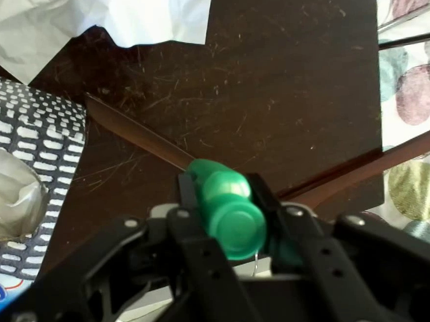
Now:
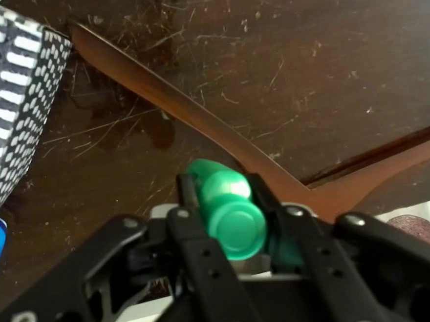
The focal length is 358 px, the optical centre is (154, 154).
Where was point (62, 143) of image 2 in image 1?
[79, 182]
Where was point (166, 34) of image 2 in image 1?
[157, 99]
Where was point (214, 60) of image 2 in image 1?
[193, 116]
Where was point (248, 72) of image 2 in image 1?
[220, 123]
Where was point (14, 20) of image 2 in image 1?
[68, 135]
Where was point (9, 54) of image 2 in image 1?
[65, 156]
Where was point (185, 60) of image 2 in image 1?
[172, 117]
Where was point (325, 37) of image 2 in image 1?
[277, 95]
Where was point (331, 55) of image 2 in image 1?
[282, 108]
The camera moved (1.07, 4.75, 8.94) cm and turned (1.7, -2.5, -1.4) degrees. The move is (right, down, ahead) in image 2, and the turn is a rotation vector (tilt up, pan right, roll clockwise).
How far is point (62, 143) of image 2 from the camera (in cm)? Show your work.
Same point in image 1: (79, 182)
Lens distortion: small
Corrected for the turn = (79, 182) rotated by (-1.7, 2.5, 1.4) degrees = (94, 191)
Parallax in y = 191 − 143 = 48 px
Pixels from centre = 191 − 154 = 37 px
Depth = (focal length × move down − pixels from centre × move ahead) / parallax = (358 × 4.75 − 37 × 8.94) / 48 = (1700.5 − 330.78) / 48 = 1369.72 / 48 = 28.5 cm
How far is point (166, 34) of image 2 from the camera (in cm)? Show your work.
Same point in image 1: (157, 99)
Lens distortion: small
Corrected for the turn = (157, 99) rotated by (-1.7, 2.5, 1.4) degrees = (174, 110)
Parallax in y = 110 − 34 = 76 px
Pixels from centre = 110 − 154 = -44 px
Depth = (focal length × move down − pixels from centre × move ahead) / parallax = (358 × 4.75 − (-44) × 8.94) / 76 = (1700.5 − (-393.36)) / 76 = 2093.86 / 76 = 27.6 cm
